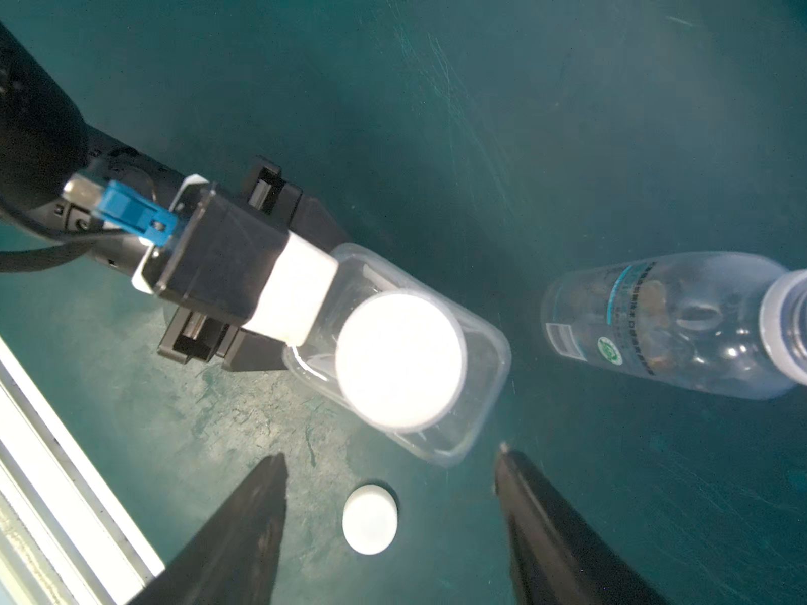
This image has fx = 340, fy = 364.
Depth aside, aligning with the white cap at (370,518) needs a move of 1.2 cm to the left and 16.1 cm down.
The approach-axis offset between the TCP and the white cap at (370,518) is 8.5 cm.
